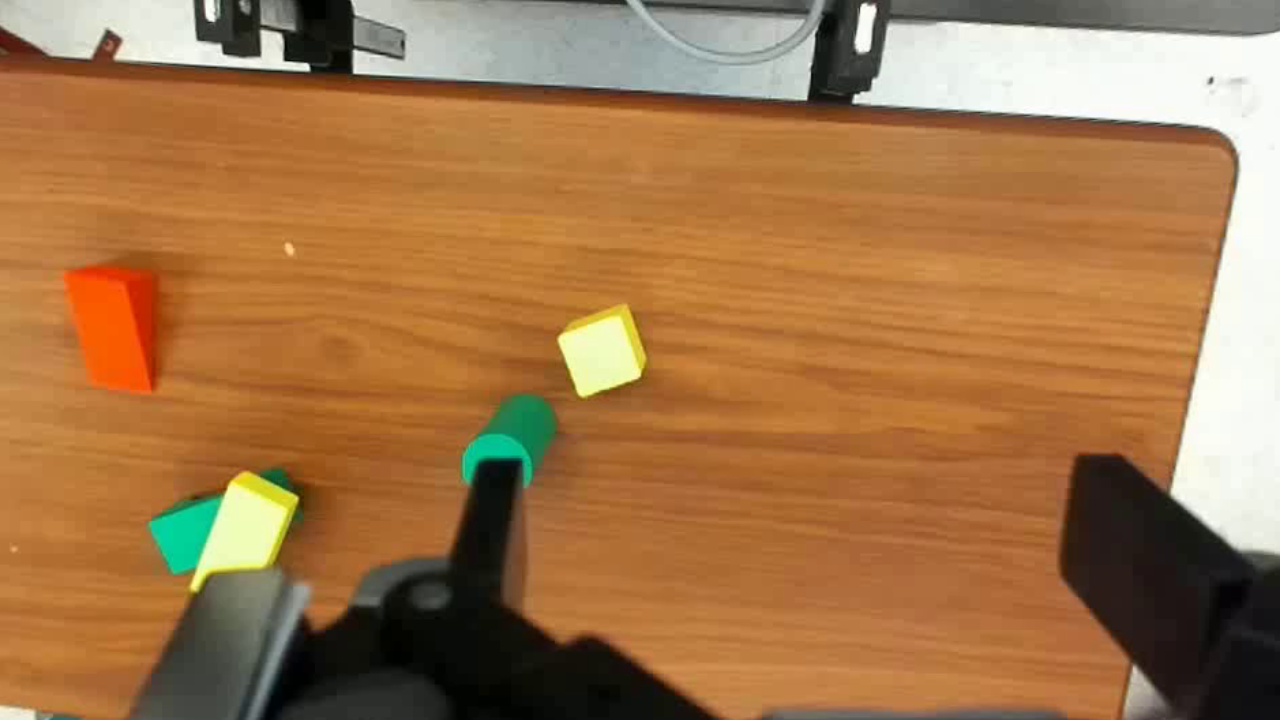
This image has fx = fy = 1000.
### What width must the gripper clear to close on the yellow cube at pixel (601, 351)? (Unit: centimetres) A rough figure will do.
Approximately 3 cm.

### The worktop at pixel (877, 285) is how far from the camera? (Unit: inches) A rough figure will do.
17 in.

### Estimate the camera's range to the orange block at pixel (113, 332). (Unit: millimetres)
It's about 465 mm away.

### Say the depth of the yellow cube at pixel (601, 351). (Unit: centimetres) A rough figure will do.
I'd say 43 cm.

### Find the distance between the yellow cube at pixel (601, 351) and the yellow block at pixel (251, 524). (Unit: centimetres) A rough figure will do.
It comes to 18 cm.

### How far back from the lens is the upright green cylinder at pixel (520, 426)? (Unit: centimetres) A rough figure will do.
Somewhere near 43 cm.

